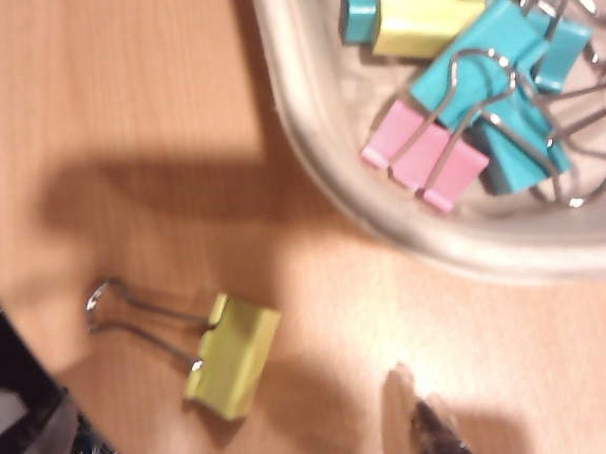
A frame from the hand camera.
How long is the stray yellow clip seen at <237, 345>, as best you can tell? (in inches) A rough figure will do. Tell me briefly. Estimated 1 inch.
Need depth of the stray yellow clip seen at <237, 345> from the camera. (in inches) A rough figure will do. Tell me briefly. Its depth is about 5 inches.
Tell me if the stray yellow clip seen at <237, 345> would slide into a 1.5 inches opening without touching the sides. Reply YES or NO. YES
